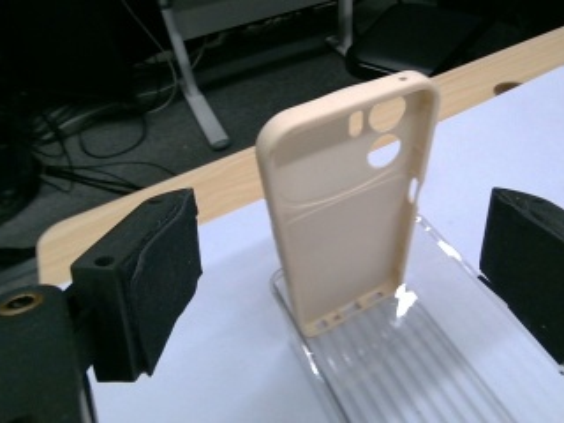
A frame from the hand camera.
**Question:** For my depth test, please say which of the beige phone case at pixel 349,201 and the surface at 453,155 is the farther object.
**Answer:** the surface at 453,155

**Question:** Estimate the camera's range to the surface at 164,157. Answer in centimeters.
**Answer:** 140.2 cm

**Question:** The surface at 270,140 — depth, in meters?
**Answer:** 0.140 m

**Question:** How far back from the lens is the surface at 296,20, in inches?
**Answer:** 79.1 in

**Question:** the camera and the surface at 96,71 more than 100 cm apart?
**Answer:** yes

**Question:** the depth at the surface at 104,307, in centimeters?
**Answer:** 7.2 cm

